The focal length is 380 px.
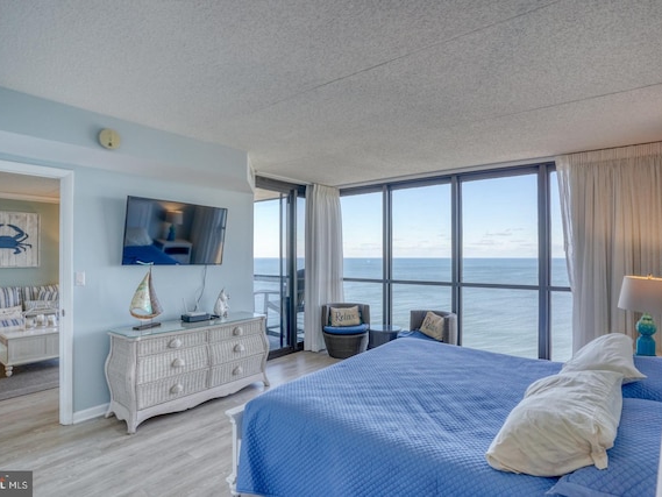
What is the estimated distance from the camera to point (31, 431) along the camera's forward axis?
289 centimetres

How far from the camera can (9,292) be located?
5.75 metres

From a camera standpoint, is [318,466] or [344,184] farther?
[344,184]

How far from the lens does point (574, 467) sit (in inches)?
47.6

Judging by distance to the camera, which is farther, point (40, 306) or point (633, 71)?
point (40, 306)

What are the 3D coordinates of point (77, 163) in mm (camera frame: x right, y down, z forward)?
(-2038, -682, 3053)

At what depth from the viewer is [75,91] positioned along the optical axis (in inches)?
94.9

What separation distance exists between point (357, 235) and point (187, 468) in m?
3.99

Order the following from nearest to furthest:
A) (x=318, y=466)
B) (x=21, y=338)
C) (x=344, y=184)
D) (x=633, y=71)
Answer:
(x=318, y=466)
(x=633, y=71)
(x=21, y=338)
(x=344, y=184)

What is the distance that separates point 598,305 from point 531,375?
1.99 meters

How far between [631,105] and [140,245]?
390cm

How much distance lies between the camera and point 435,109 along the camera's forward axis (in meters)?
2.77

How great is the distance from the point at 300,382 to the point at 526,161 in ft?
11.8

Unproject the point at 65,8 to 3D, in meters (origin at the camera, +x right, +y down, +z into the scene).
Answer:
(-1.12, -1.01, 1.60)

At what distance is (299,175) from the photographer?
493 centimetres

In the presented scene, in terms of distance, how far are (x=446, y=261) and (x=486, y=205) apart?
86 centimetres

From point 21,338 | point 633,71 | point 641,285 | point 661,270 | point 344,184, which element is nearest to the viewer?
point 633,71

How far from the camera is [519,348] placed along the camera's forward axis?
188 inches

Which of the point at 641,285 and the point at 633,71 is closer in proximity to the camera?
the point at 633,71

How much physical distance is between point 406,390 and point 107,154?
272cm

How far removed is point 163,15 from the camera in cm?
165

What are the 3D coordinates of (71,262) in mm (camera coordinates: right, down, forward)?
(-2084, 112, 3050)

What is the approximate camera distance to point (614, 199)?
12.1 feet
